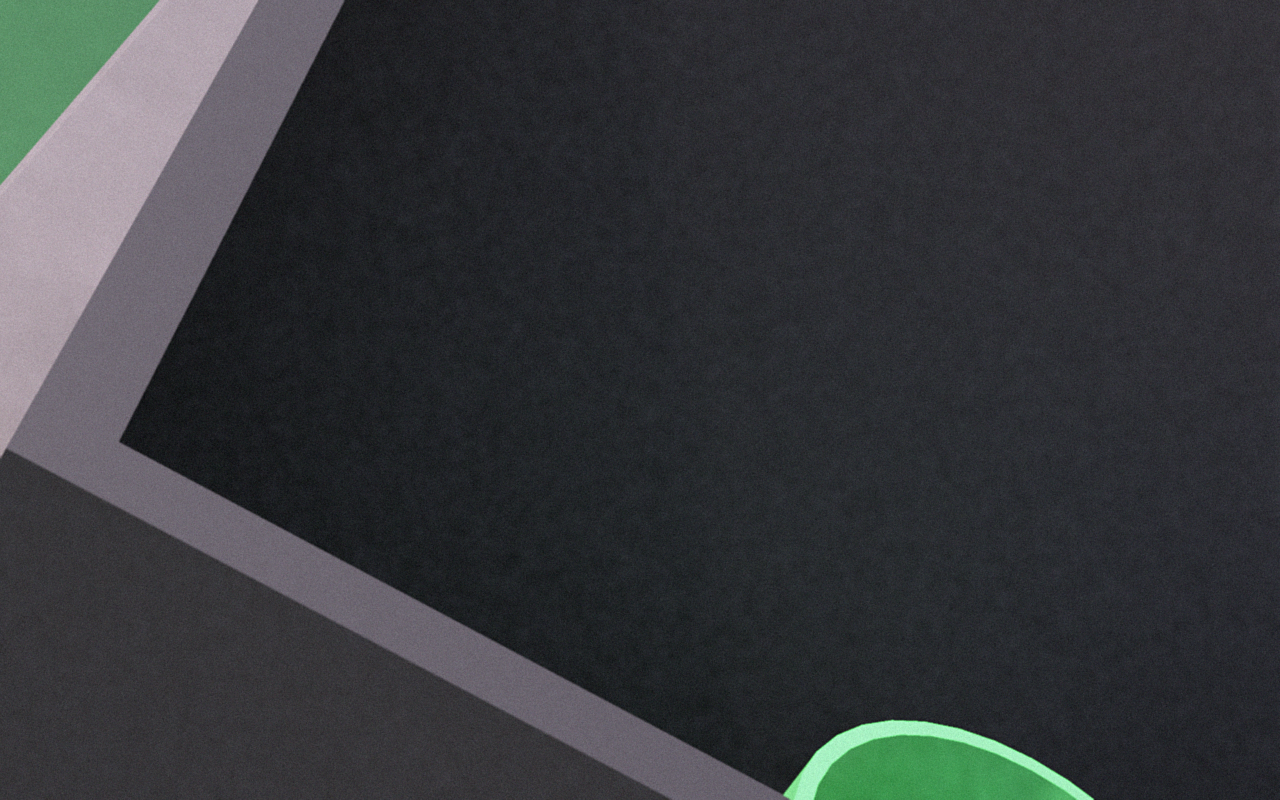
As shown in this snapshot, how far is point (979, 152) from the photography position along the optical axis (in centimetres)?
60.1

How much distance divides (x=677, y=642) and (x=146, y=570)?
0.36 m

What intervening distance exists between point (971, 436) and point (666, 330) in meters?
0.06

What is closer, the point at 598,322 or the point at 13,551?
the point at 13,551

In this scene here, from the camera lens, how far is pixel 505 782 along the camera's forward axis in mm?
318

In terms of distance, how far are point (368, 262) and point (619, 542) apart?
0.08 meters

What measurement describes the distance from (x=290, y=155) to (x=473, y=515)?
0.09 m

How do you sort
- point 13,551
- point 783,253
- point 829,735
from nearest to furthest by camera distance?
1. point 13,551
2. point 783,253
3. point 829,735

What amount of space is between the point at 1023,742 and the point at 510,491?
0.12 metres

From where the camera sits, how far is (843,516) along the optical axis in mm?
647

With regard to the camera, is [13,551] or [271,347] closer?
[13,551]

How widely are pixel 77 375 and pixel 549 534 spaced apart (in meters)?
0.34

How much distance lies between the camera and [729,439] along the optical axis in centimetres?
64.2

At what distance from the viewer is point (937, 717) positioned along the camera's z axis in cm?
67.0

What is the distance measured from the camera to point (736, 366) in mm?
633

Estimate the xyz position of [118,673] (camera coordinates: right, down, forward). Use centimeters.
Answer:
(-5.0, 2.6, 31.8)

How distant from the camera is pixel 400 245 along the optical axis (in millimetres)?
629

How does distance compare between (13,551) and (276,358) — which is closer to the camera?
(13,551)

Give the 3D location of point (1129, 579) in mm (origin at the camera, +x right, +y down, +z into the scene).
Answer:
(96, 35, 645)

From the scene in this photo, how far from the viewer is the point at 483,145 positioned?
2.018ft

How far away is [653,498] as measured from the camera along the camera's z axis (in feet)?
2.14

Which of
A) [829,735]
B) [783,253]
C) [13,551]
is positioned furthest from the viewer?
[829,735]

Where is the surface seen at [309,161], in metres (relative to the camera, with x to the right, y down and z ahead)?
(-0.062, -0.045, 0.622)
